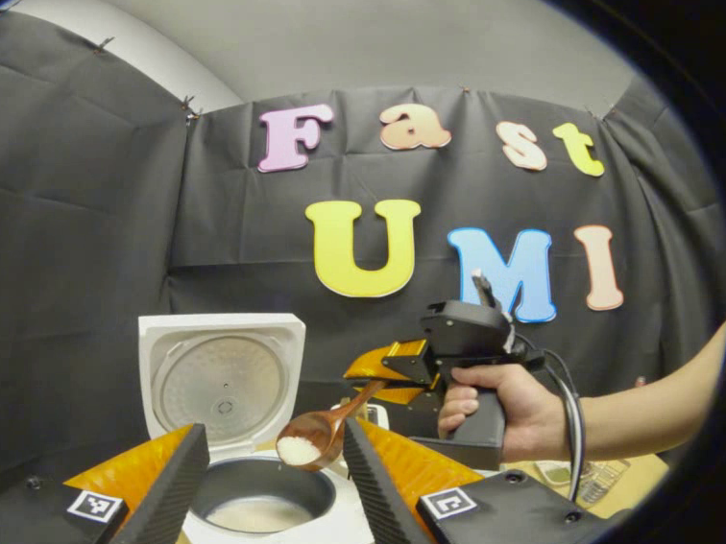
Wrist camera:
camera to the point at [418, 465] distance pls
9.8 centimetres

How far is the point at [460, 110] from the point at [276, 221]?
87.5 centimetres

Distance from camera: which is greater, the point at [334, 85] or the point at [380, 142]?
the point at [334, 85]

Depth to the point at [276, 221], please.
98.6 centimetres

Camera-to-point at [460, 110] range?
100.9 centimetres

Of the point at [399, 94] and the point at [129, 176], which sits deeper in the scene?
the point at [399, 94]

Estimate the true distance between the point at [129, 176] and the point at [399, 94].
107.5 centimetres

